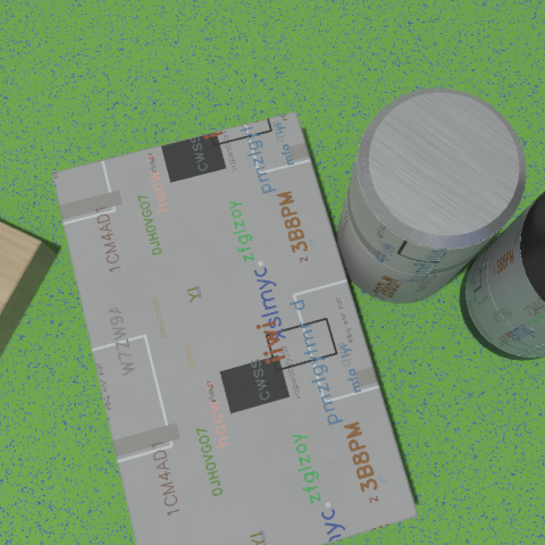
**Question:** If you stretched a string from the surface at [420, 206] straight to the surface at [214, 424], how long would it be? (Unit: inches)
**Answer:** 6

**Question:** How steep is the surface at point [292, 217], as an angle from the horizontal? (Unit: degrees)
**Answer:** 0

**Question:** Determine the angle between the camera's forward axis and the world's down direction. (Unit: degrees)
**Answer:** 13

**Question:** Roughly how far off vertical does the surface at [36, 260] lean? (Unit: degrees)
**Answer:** 1

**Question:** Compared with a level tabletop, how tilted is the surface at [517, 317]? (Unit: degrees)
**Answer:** 90

